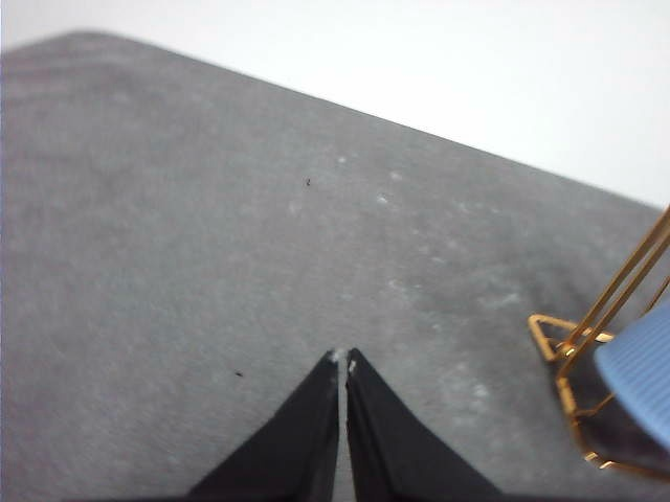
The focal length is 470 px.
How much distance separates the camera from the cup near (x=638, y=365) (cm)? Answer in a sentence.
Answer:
The cup near (x=638, y=365) sits 26.5 centimeters from the camera.
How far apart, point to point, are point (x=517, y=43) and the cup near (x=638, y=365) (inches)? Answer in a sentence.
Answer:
The estimated distance from the cup near (x=638, y=365) to point (x=517, y=43) is 20.6 inches.
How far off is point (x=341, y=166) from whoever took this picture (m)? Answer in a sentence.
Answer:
Point (x=341, y=166) sits 0.530 meters from the camera.
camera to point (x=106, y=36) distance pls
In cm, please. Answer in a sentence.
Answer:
The distance from the camera to point (x=106, y=36) is 64.9 centimeters.
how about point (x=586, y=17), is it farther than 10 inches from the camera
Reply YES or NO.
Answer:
YES
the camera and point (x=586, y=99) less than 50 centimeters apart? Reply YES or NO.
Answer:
NO
